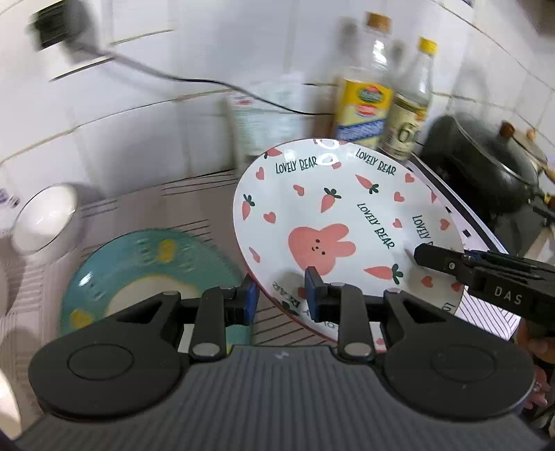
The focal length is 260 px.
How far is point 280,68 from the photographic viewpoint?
0.318m

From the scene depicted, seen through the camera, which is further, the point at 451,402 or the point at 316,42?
the point at 316,42

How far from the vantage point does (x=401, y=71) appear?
33.7cm

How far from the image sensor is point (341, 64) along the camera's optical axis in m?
0.343

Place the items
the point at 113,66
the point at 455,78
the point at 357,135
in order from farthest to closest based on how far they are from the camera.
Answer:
the point at 455,78
the point at 357,135
the point at 113,66

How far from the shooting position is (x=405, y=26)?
32.0cm

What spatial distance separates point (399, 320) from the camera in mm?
70

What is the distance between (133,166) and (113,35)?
0.620 ft

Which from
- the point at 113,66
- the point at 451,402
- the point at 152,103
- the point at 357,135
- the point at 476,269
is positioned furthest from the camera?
the point at 357,135

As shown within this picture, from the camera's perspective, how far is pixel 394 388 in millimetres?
43

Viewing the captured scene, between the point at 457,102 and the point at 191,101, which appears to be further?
the point at 457,102

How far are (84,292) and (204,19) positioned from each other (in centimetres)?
32.8

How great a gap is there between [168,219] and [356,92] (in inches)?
11.88

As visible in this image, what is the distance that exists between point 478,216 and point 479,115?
0.470 meters

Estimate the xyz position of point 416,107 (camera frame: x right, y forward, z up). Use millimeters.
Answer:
(215, 346, 175)

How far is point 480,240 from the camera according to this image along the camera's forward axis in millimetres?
332

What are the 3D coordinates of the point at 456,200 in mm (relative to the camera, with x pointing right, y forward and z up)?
(324, 400, 33)

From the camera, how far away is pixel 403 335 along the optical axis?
6.3 cm

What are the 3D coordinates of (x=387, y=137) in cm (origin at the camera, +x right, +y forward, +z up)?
(18.3, 40.3, 13.6)

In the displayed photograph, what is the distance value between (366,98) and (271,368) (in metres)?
0.348

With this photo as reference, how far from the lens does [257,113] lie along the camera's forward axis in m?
0.305

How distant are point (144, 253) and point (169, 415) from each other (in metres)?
0.238

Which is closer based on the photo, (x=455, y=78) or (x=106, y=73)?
(x=106, y=73)
